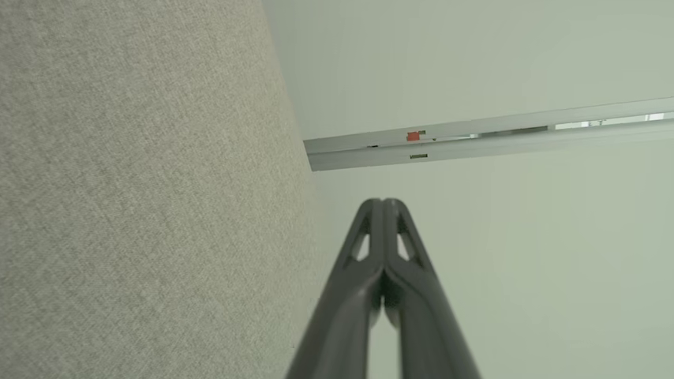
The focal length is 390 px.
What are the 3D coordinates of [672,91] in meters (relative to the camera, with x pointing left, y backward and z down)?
(-0.584, -0.607, -0.171)

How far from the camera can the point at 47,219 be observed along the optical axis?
15.9 centimetres

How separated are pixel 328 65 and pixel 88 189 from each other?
1.935 ft

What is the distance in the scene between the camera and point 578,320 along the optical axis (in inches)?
35.37

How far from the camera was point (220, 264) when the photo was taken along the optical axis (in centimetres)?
26.4

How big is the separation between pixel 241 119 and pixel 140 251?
0.139 meters

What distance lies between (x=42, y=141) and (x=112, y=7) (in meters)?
0.081

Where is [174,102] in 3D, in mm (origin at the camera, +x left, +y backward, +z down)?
(95, -234, -52)

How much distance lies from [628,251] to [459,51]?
22.25 inches

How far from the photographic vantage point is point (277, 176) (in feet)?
1.198

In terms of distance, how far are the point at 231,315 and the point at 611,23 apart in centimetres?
70.2

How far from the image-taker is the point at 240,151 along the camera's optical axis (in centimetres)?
30.2

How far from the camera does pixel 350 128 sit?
2.515 feet

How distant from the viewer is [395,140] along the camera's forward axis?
766 millimetres

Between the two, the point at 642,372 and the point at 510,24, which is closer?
the point at 510,24

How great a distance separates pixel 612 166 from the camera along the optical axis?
0.683 m

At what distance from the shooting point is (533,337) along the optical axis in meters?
0.964

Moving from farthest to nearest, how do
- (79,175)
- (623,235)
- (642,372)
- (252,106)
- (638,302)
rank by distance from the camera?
(642,372)
(638,302)
(623,235)
(252,106)
(79,175)

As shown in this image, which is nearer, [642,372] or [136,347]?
[136,347]

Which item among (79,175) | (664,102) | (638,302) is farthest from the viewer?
(638,302)

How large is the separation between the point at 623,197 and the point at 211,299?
31.20 inches

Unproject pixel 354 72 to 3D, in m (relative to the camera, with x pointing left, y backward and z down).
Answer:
(-0.034, -0.710, -0.217)

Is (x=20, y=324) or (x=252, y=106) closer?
(x=20, y=324)
